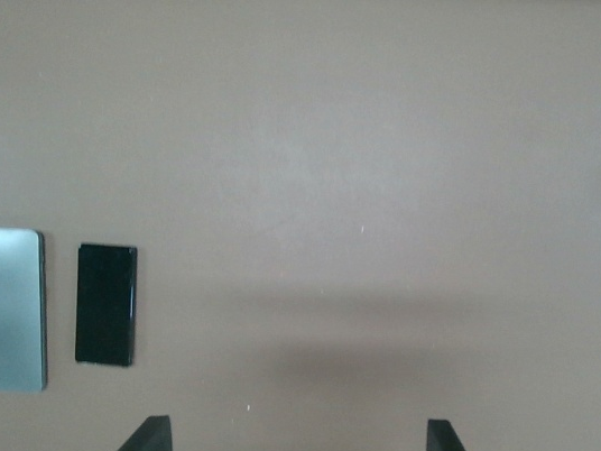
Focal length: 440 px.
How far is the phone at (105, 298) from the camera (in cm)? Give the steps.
Physical size ≈ 15.5 cm
Edges: (104, 363), (107, 245)
Size in pixels = √((107 − 104)² + (363 − 245)²) = 118 px
Depth = focal length × physical size / size in pixels = 440 × 15.5 / 118 = 57.8 cm
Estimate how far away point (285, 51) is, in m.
0.53
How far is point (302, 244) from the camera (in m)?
0.55
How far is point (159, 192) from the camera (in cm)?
54.8
